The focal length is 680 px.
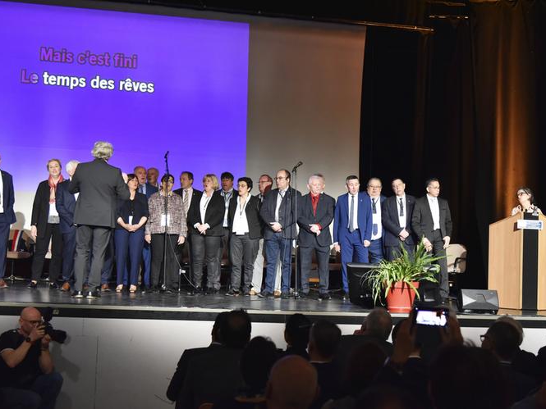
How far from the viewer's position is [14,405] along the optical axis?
3.86m

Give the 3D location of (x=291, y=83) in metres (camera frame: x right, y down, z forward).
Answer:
(0.25, -1.70, 9.50)

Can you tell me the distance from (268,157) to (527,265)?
3.93 metres

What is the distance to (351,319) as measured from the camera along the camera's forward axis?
5.69 m

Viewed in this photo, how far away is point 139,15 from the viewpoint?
905 centimetres

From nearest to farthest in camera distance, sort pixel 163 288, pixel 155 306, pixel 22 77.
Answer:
pixel 155 306, pixel 163 288, pixel 22 77

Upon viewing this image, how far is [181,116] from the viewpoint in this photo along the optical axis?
920 cm

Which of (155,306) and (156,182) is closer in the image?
(155,306)

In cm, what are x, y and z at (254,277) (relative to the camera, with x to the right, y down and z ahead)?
(-22, 84, 778)

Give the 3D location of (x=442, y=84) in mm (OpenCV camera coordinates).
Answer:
(2365, -1669, 9462)

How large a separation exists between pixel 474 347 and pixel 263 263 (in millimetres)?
6235

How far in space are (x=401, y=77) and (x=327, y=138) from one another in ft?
4.58

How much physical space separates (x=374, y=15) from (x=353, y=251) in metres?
3.41

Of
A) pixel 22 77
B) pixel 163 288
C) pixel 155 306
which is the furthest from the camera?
pixel 22 77

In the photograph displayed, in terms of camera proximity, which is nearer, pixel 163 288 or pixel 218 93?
pixel 163 288

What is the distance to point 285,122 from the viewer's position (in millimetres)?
9511

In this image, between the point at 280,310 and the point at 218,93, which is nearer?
the point at 280,310

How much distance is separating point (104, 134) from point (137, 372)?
4.61 m

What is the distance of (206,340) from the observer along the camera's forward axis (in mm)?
5361

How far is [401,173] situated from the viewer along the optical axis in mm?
9666

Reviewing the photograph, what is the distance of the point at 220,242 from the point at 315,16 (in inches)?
139

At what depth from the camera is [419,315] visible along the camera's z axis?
349cm

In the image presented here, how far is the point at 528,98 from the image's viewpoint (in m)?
8.50
